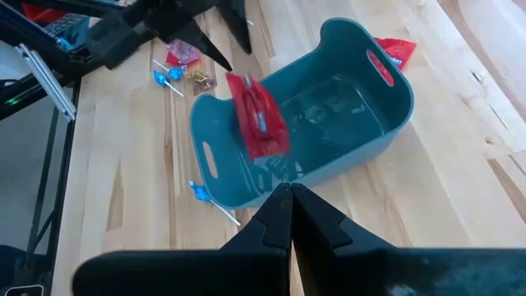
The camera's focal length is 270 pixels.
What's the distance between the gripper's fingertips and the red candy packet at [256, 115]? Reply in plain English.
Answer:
My estimate: 0.213 m.
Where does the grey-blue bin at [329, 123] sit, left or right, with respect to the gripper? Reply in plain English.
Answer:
Confirmed: right.
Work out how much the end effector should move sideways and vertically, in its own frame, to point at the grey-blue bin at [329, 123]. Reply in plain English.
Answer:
It's 0.062 m to the right and 0.028 m down in the gripper's frame.
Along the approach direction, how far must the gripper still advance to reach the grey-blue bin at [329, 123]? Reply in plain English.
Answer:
0.211 m in the pointing direction.
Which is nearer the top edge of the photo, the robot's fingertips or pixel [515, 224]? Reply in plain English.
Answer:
The robot's fingertips are closer to the top edge than pixel [515, 224].
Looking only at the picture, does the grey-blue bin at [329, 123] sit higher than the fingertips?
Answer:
Yes.
